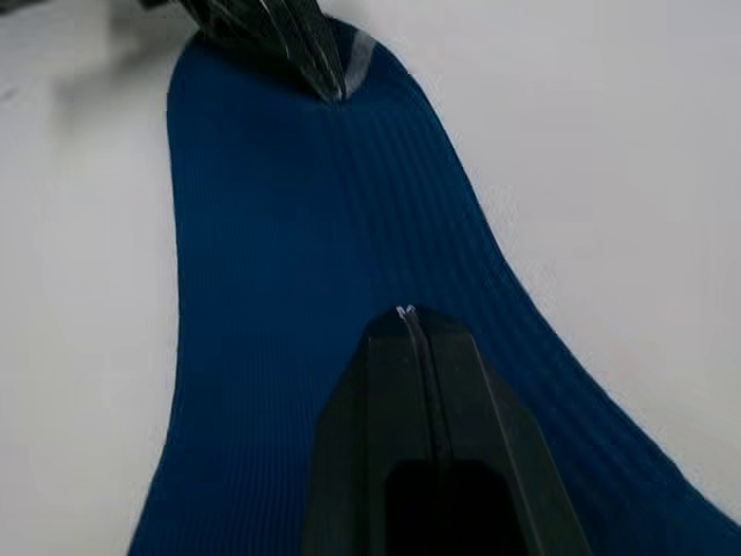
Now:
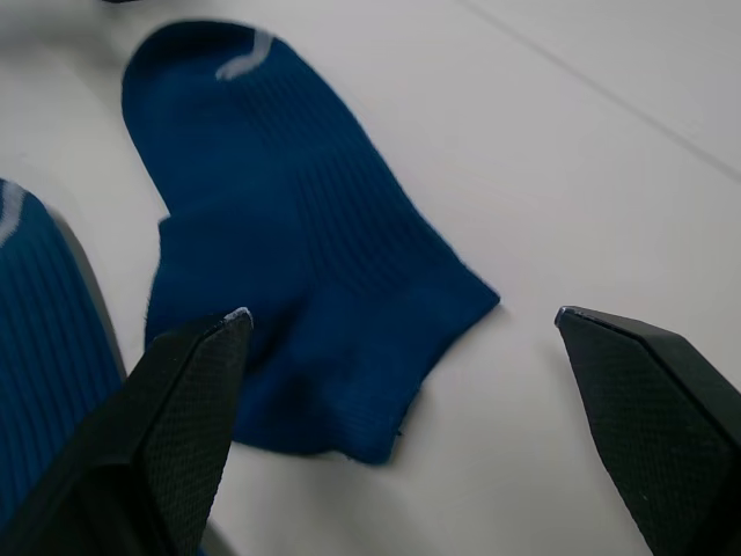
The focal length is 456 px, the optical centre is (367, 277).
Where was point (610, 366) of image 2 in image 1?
on the gripper
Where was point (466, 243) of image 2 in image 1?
out of view
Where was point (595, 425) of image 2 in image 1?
on the gripper
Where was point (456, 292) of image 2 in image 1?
out of view
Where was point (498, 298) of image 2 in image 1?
out of view
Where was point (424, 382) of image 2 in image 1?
out of view
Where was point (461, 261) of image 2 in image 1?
out of view
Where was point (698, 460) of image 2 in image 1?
on the gripper
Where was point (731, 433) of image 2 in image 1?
on the gripper
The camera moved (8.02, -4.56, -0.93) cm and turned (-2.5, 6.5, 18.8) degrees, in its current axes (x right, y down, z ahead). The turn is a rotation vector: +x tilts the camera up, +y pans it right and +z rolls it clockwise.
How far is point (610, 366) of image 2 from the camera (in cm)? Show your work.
In image 1: it moves with the camera, so can't triangulate
Depth ≈ 8.0 cm
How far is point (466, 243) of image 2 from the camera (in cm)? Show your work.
In image 1: out of view, so can't triangulate
Depth ≈ 15.4 cm
